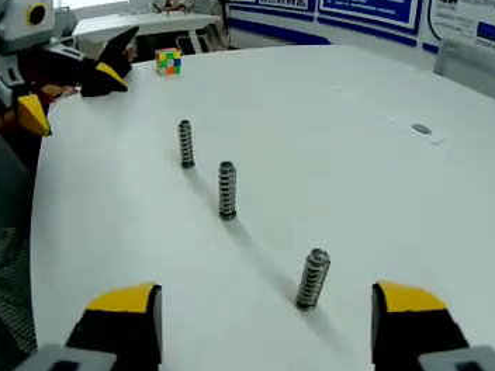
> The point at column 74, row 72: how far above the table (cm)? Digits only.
12.1
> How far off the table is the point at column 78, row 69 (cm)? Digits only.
12.5
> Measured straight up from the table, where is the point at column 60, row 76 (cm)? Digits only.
11.9
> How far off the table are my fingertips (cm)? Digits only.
8.2
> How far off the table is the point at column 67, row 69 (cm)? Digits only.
12.6
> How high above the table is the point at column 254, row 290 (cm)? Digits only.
0.0
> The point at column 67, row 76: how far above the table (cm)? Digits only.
11.8
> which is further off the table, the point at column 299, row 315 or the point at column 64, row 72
point at column 64, row 72
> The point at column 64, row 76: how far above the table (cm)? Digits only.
11.9
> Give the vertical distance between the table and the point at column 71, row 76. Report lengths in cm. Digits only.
11.8
